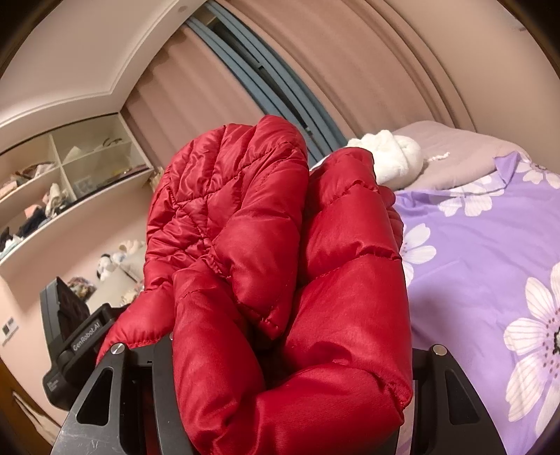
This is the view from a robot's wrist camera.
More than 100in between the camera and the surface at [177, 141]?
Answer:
no
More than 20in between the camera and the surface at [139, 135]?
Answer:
yes
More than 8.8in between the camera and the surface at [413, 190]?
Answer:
yes
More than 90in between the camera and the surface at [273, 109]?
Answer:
no
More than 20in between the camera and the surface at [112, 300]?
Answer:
yes
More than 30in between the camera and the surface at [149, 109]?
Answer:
yes
